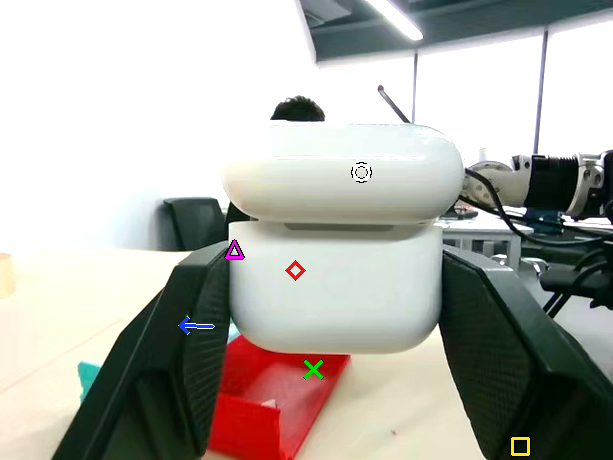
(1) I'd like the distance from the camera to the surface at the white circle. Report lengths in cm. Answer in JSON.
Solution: {"estimate_cm": 7.6}
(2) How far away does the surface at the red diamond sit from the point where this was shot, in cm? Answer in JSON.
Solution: {"estimate_cm": 8.5}
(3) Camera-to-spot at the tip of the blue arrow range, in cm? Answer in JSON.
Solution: {"estimate_cm": 6.4}
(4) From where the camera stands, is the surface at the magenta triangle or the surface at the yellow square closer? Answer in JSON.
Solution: {"estimate": "surface at the yellow square"}
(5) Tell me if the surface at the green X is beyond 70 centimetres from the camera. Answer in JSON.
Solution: {"estimate": false}
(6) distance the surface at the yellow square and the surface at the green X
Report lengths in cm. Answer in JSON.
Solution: {"estimate_cm": 27.0}
